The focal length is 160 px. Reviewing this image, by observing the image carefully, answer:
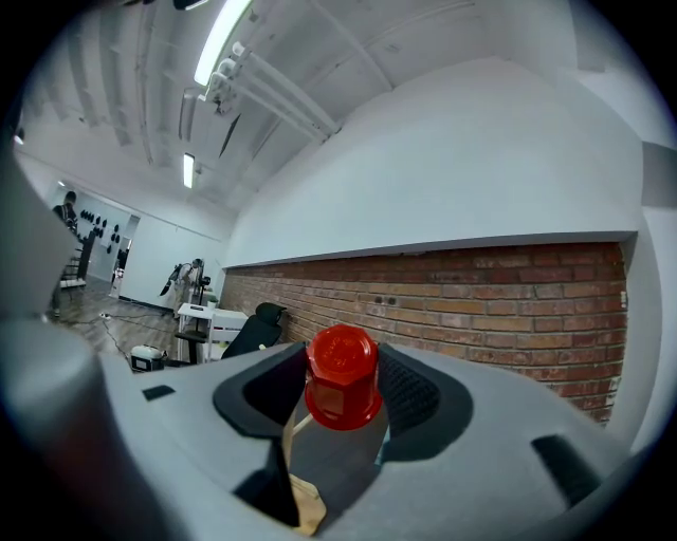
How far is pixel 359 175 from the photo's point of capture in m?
0.930

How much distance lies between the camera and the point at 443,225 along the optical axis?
52.5 cm

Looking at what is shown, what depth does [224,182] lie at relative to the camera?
114.72 inches

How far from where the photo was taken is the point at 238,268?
114.66 inches

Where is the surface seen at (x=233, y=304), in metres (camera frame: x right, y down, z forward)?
(-1.973, 0.716, 2.580)

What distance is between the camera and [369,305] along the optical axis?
801 millimetres

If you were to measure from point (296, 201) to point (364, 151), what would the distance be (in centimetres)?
78.0

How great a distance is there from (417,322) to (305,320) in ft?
2.547

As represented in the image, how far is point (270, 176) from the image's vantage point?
2662mm

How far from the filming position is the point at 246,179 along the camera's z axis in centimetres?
277.0

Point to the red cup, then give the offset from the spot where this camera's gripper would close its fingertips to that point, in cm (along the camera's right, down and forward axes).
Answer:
(341, 377), offset (0.8, 2.2, -1.2)

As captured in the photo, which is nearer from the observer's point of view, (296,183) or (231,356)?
(231,356)

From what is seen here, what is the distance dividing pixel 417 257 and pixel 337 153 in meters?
1.124

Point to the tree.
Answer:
(308, 506)

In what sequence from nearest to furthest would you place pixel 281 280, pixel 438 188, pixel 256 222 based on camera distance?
pixel 438 188, pixel 281 280, pixel 256 222

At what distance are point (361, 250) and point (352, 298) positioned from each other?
0.915ft

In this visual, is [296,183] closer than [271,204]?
Yes

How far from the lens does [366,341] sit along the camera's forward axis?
108 millimetres

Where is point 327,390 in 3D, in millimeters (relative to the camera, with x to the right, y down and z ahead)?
(-9, 88, 95)
